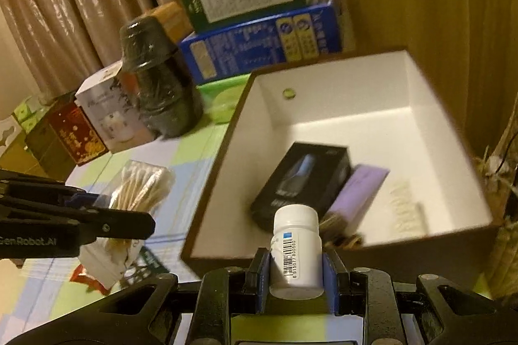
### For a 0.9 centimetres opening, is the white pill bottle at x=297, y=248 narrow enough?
no

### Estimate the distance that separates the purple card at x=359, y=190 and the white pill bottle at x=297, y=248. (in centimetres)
about 24.5 centimetres

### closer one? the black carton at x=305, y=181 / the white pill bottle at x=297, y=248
the white pill bottle

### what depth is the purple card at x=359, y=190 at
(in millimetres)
about 366 millimetres

